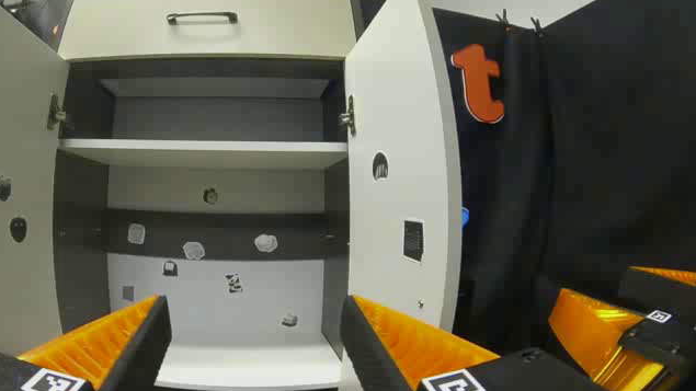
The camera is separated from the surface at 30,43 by 27.4cm.
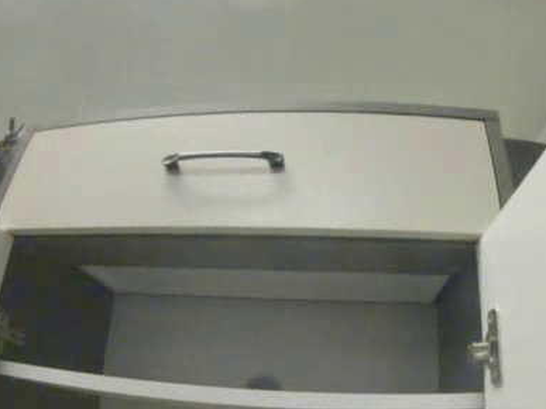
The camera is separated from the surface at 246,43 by 182.7cm.
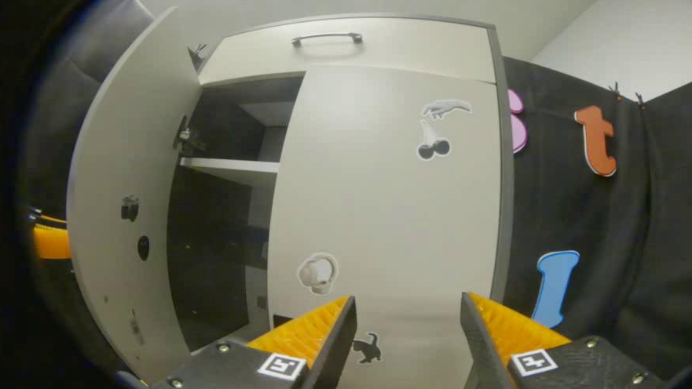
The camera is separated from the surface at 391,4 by 128.4cm.
